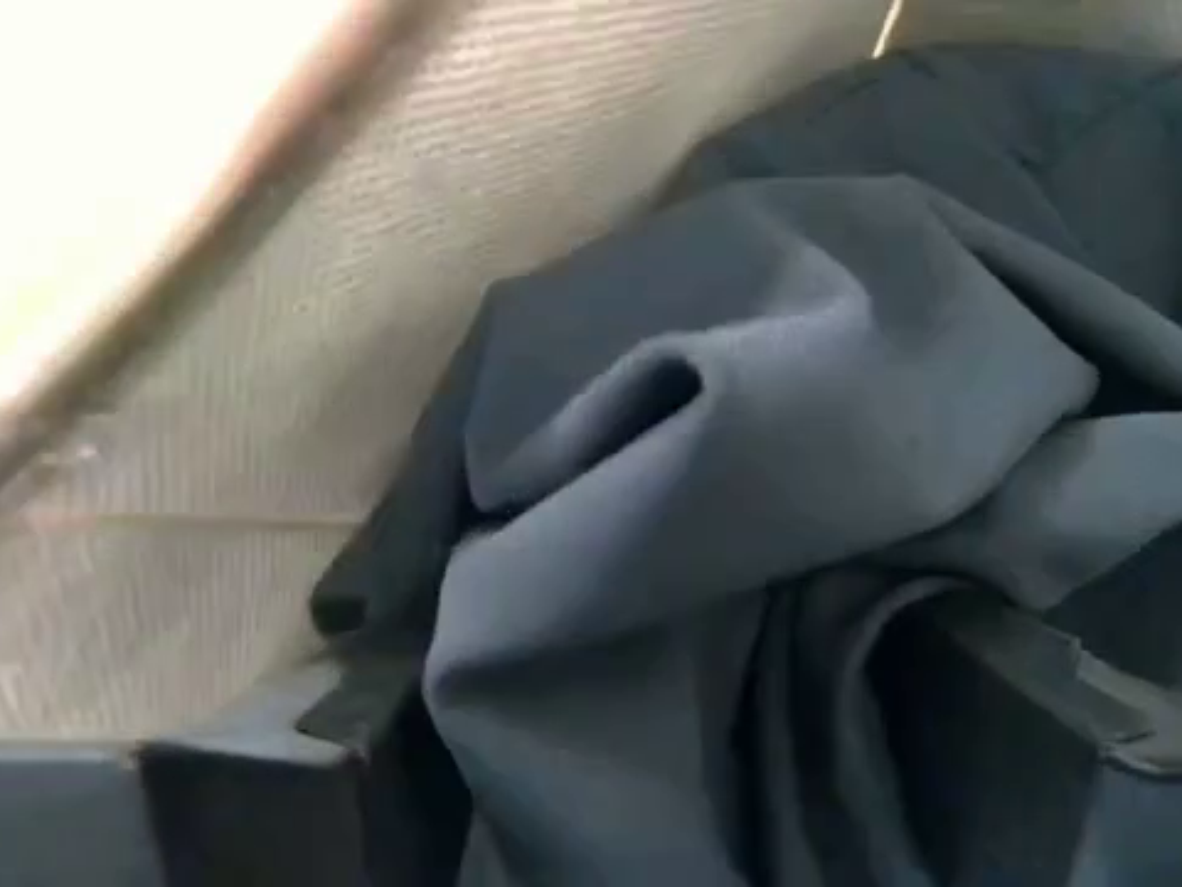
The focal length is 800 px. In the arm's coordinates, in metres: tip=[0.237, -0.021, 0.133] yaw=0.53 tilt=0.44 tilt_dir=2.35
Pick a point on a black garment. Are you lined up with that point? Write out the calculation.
Black garment: pixel (634, 715)
Going straight down, the gripper lands at: (687, 589)
Gap right in the picture ≈ -0.005 m
Gap up in the picture ≈ -0.010 m
Picture right, in the arm's axes = (cos(yaw), sin(yaw)) = (cos(0.53), sin(0.53)) = (0.863, 0.506)
Picture up, in the arm's axes = (-sin(yaw), cos(yaw)) = (-0.506, 0.863)
Move = gap right * picture right + gap up * picture up = -0.005 * (0.863, 0.506) + (-0.010) * (-0.506, 0.863) = (0.001, -0.011) m
Goal = tip + move = (0.237, -0.021) + (0.001, -0.011) = (0.238, -0.032) m
Length of the move = sqrt(0.001^2 + (-0.011)^2) = 0.011 m
Lined up (within 0.02 m)? 0.011 < 0.02, so yes
